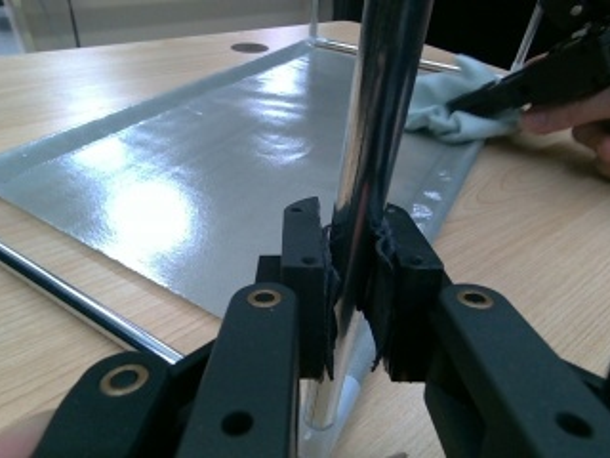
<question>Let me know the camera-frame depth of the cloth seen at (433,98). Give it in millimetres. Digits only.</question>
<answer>366</answer>
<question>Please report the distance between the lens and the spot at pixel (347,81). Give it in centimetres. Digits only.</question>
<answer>45.6</answer>
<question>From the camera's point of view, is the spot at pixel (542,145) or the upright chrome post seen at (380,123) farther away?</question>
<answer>spot at pixel (542,145)</answer>
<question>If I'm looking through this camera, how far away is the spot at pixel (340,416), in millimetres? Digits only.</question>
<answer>144</answer>
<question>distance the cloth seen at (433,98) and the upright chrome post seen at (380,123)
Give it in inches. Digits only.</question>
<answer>12.5</answer>
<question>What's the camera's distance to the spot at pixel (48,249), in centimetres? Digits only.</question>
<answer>21.3</answer>
